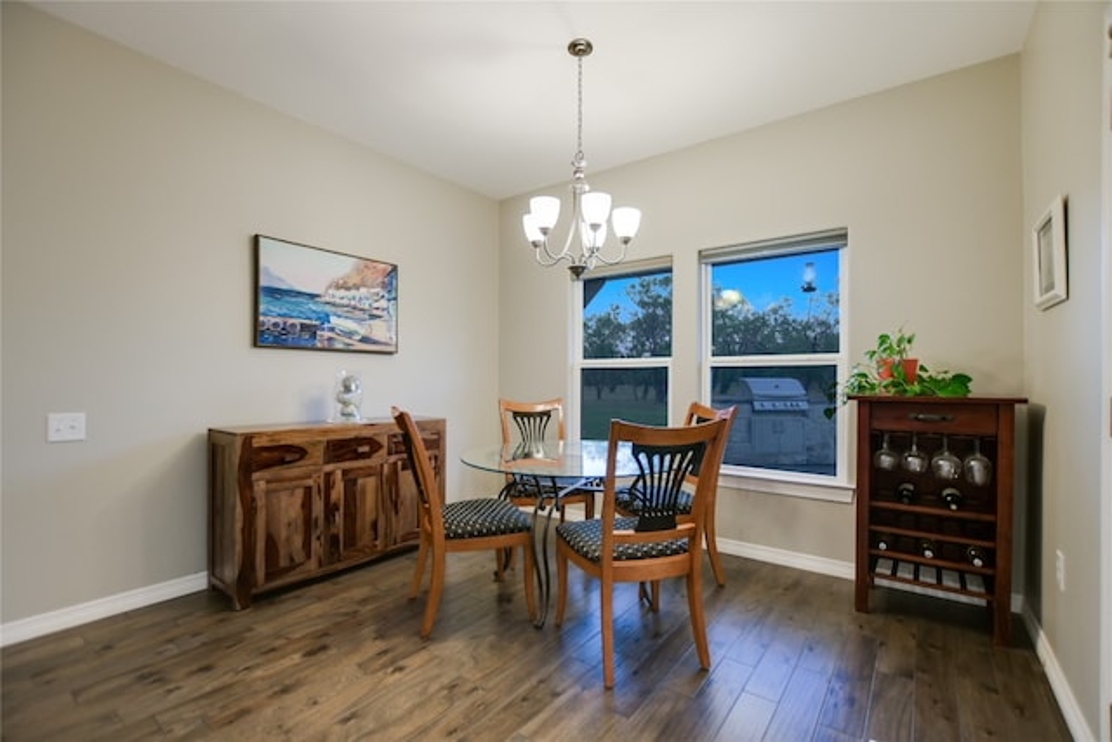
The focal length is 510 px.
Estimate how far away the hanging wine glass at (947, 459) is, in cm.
230.9
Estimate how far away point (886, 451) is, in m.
2.455
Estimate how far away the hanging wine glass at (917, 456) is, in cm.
238.1
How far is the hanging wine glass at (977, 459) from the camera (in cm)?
223.0
